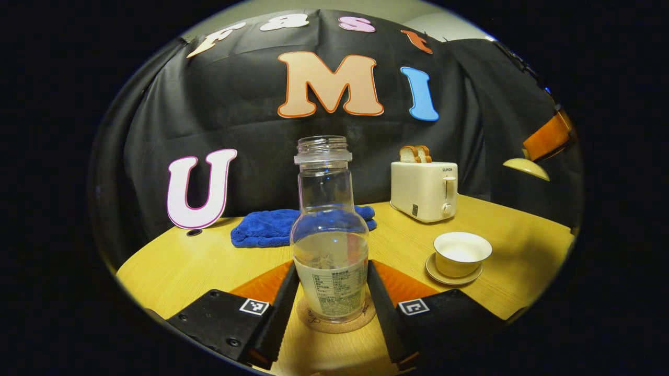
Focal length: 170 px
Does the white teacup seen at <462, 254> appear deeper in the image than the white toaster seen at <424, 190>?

No

